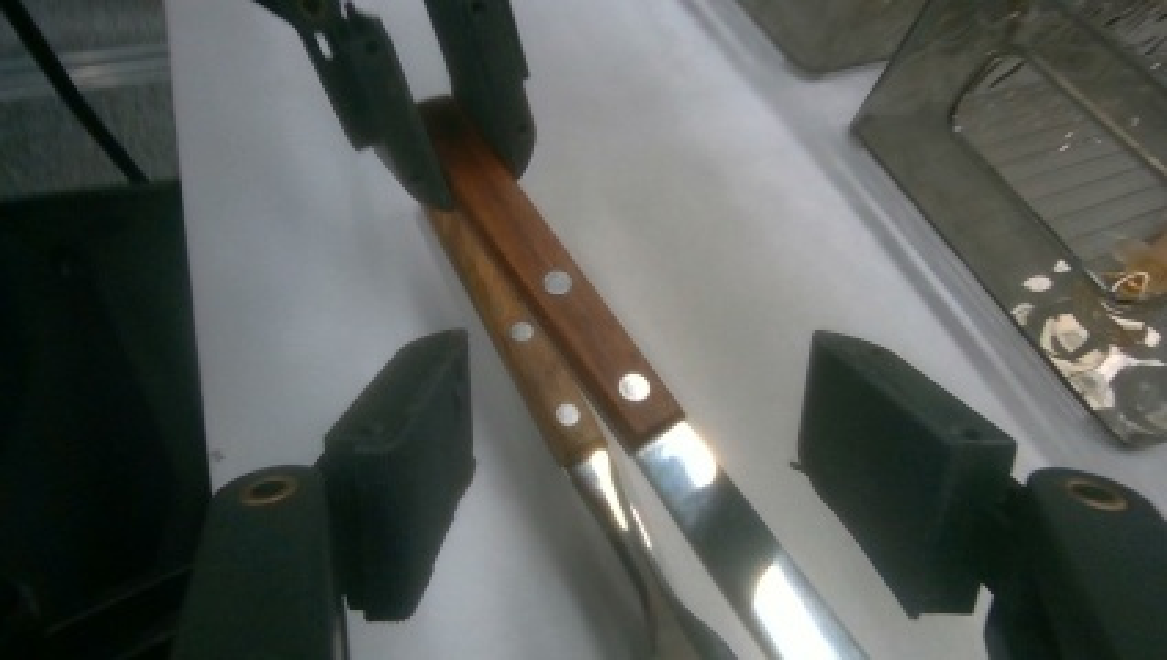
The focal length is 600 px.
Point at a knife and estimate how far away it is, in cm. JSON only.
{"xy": [788, 617], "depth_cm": 8.3}
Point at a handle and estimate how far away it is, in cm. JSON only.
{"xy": [637, 405], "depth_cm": 9.3}
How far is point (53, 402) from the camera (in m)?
0.163
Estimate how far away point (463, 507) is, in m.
0.149
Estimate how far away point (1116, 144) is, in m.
0.159
